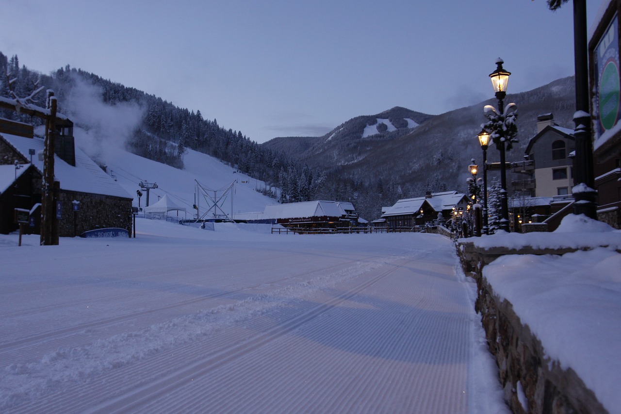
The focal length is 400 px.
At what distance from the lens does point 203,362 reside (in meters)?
3.74

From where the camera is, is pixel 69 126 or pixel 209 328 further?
pixel 69 126

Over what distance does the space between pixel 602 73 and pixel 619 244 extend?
371cm

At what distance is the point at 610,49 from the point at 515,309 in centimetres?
549

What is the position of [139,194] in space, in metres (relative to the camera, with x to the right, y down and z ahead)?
(-25.14, -1.78, 58.31)

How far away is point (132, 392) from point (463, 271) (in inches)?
465

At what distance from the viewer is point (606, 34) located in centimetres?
622

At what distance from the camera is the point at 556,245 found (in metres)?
4.48

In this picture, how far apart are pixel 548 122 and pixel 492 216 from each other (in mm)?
12125

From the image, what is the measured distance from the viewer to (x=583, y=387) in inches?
54.6

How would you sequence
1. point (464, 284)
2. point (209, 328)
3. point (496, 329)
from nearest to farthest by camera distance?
point (496, 329), point (209, 328), point (464, 284)

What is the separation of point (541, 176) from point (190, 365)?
4118cm

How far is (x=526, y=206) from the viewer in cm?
4109

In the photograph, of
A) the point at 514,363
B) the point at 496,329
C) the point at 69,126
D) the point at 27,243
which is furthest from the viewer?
the point at 69,126

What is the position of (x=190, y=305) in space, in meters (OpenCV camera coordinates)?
(-1.82, 1.49, 6.03)

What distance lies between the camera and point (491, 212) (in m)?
47.9

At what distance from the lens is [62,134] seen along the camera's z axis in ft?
95.8

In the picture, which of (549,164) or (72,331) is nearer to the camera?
(72,331)

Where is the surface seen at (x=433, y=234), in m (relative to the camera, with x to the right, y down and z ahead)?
(15.59, 3.44, 50.28)

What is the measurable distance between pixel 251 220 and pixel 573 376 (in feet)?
235

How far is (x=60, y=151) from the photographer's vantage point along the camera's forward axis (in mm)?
28766

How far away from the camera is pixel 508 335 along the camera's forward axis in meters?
3.25

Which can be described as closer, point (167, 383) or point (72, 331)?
point (167, 383)
